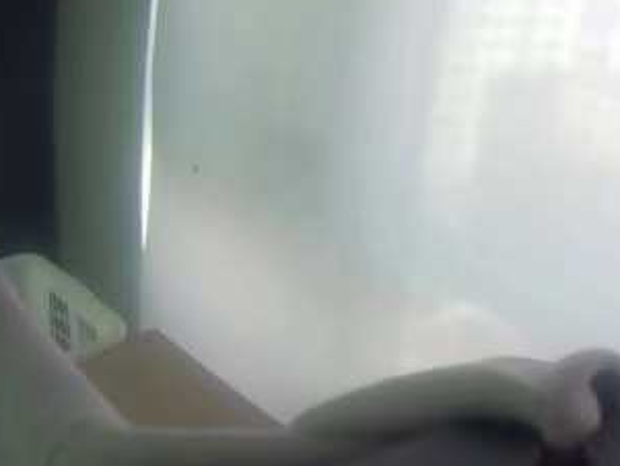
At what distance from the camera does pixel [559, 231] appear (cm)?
80.0
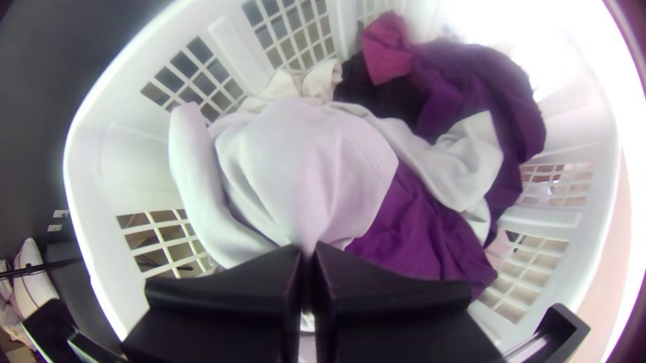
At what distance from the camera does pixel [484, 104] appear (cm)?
22.5
